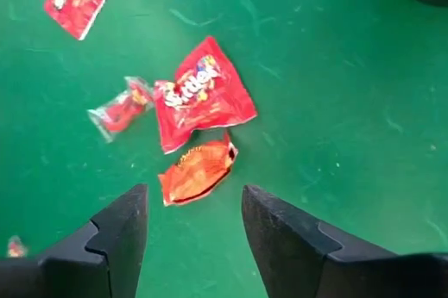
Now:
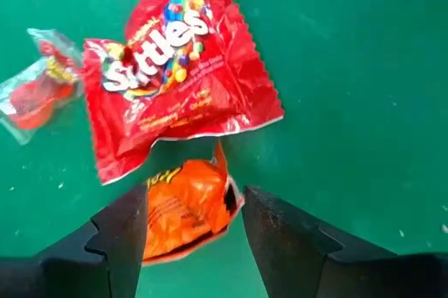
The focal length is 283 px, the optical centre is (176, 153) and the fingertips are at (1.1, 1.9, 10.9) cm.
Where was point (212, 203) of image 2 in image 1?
[223, 157]
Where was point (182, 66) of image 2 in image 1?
[205, 92]
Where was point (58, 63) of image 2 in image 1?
[138, 93]
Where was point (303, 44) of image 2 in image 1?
[265, 79]
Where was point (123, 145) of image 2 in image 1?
[176, 133]
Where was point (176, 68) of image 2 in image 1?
[202, 93]
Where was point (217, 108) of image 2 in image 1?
[223, 112]
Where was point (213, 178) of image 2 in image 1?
[223, 146]
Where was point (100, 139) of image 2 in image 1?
[163, 130]
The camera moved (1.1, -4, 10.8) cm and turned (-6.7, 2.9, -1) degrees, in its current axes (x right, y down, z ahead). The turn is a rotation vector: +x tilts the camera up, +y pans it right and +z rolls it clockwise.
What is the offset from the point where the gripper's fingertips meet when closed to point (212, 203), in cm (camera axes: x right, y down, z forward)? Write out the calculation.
In image 1: (223, 157)
Lens distortion: small
Corrected for the turn = (223, 157) rotated by (6.7, -2.9, 1) degrees = (209, 125)
Disparity in y = 125 − 203 = -78 px
Pixels from centre = 125 − 153 = -28 px
Depth = (focal length × move down − pixels from centre × move ahead) / disparity = (283 × (-4) − (-28) × 10.8) / (-78) = (-1132 − (-302.4)) / (-78) = -829.6 / (-78) = 10.6 cm
Right of the camera = (x − centre x) × depth / focal length = (212 − 176) × 10.6 / 283 = 1.3 cm
Down from the camera = (y − centre y) × depth / focal length = (203 − 153) × 10.6 / 283 = 1.9 cm
From the fingertips = (right, down, depth) − fingertips = (1.3, 1.9, 10.6) − (1.1, 1.9, 10.9) = (0.2, 0.0, -0.3) cm
Would the fingertips close on that exact spot? yes
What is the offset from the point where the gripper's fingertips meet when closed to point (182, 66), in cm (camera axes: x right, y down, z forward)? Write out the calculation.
In image 1: (205, 92)
Lens distortion: small
Corrected for the turn = (205, 92) rotated by (6.7, -2.9, 1) degrees = (193, 57)
Disparity in x = 193 − 182 = 11 px
Pixels from centre = 193 − 176 = 17 px
Depth = (focal length × move right − pixels from centre × move ahead) / disparity = (283 × 1.1 − 17 × 10.8) / 11 = (311.3 − 183.6) / 11 = 127.7 / 11 = 11.6 cm
Right of the camera = (x − centre x) × depth / focal length = (182 − 176) × 11.6 / 283 = 0.2 cm
Down from the camera = (y − centre y) × depth / focal length = (66 − 153) × 11.6 / 283 = -3.6 cm
From the fingertips = (right, down, depth) − fingertips = (0.2, -3.6, 11.6) − (1.1, 1.9, 10.9) = (-0.9, -5.5, 0.7) cm
Would the fingertips close on that exact spot? no
